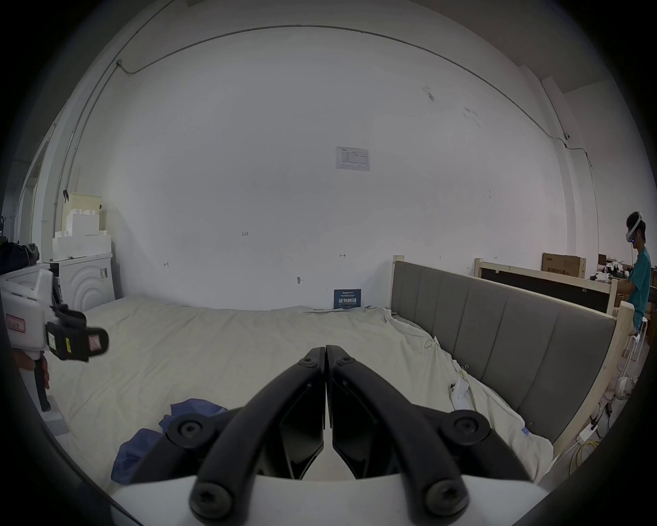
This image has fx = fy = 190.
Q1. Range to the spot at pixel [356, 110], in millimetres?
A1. 1095 millimetres

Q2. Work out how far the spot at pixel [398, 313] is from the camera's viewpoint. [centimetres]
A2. 101 centimetres

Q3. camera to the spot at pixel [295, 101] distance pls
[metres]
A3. 1.04 metres

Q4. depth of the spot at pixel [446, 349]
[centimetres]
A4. 58 centimetres

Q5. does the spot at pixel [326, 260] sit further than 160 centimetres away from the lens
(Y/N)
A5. N

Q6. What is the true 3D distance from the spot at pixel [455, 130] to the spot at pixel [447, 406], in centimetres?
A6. 190 centimetres

